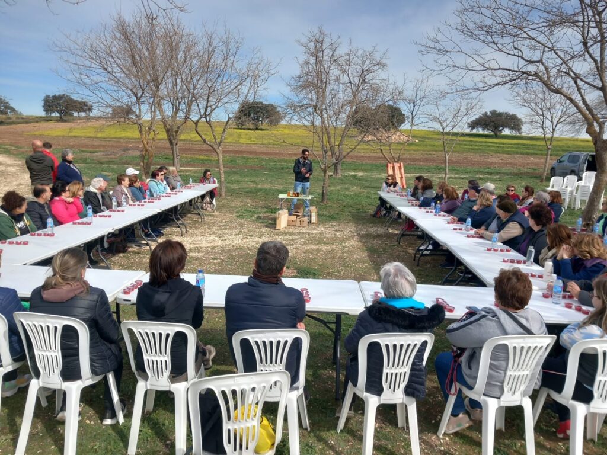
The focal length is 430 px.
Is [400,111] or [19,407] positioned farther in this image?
[400,111]

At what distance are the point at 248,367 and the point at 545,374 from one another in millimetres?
1889

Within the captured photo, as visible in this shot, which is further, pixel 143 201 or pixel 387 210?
pixel 387 210

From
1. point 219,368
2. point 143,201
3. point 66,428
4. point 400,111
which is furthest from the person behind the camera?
point 400,111

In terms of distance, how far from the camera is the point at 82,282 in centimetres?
258

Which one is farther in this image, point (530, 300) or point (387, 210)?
point (387, 210)

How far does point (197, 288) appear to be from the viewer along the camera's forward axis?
2.75 m

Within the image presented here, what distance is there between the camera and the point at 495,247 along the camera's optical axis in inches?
205

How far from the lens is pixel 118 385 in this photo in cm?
291

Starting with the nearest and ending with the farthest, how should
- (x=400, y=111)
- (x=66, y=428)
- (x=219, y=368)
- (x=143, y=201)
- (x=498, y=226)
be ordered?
(x=66, y=428) → (x=219, y=368) → (x=498, y=226) → (x=143, y=201) → (x=400, y=111)

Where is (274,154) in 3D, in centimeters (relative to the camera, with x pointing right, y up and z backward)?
(-216, 538, -3125)

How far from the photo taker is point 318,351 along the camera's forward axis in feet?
12.9

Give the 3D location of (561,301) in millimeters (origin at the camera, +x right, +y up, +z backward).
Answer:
(2058, -590, -3398)

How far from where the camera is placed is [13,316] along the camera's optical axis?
246 centimetres

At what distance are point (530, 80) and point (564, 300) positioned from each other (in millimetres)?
4970

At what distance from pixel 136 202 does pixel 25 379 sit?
5.15 meters

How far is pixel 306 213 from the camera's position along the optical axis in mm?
9984

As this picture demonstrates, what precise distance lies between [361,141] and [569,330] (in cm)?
1100

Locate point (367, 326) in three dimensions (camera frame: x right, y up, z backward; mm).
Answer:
(379, -585, -2508)

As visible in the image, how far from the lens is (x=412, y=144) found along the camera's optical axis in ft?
145

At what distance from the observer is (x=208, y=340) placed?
13.3ft

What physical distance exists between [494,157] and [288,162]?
60.7 feet

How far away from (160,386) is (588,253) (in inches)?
140
